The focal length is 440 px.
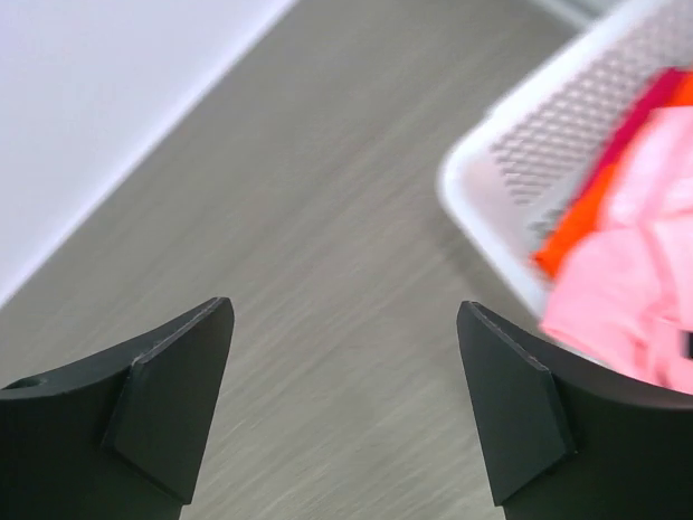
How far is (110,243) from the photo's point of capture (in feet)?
1.985

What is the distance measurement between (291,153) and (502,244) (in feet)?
1.003

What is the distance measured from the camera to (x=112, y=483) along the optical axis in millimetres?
78

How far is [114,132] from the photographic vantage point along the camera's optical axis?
0.603 m

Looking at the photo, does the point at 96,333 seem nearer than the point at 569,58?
No

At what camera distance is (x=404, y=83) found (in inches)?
18.03

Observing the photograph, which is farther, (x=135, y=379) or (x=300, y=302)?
(x=300, y=302)

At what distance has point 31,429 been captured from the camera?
2.30 inches

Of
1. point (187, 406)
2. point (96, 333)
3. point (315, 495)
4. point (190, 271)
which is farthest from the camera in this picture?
point (96, 333)

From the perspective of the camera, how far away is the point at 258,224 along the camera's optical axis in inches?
19.46

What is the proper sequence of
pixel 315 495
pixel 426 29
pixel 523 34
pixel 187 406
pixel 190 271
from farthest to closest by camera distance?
pixel 190 271, pixel 426 29, pixel 523 34, pixel 315 495, pixel 187 406

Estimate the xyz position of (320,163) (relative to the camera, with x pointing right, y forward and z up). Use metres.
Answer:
(-0.029, 0.478, 0.105)

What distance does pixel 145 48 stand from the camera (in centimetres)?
54.4

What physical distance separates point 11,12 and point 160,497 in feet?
1.840

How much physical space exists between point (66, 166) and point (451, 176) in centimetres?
55.9

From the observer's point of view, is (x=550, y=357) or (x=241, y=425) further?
(x=241, y=425)

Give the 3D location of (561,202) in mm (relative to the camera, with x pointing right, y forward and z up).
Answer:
(174, 351, 46)

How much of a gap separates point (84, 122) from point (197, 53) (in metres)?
0.174

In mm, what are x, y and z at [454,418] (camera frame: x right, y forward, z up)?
(87, 349, -127)

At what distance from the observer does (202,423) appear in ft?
0.408

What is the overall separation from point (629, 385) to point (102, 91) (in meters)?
0.643

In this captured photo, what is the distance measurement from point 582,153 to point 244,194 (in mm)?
354

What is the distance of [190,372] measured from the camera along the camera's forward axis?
4.51 inches
